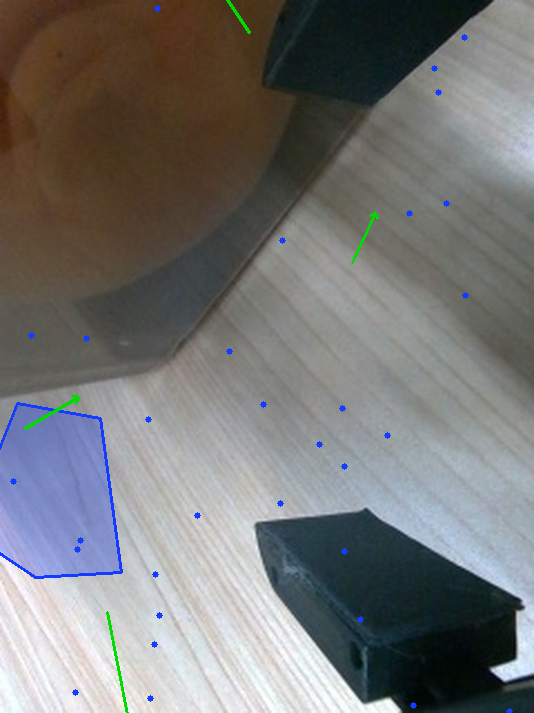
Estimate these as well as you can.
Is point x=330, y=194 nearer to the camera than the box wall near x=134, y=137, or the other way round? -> The box wall near x=134, y=137.
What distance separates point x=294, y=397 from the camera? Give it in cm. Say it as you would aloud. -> Fifteen centimetres.
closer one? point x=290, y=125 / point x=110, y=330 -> Point x=290, y=125.
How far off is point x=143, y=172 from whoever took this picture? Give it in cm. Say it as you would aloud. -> Ten centimetres.
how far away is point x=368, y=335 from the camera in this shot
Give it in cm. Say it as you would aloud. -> Fourteen centimetres.
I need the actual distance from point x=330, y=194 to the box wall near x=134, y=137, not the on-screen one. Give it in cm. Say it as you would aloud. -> Seven centimetres.
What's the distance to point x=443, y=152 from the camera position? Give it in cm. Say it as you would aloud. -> Thirteen centimetres.
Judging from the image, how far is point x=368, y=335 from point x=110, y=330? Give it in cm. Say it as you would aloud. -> Seven centimetres.
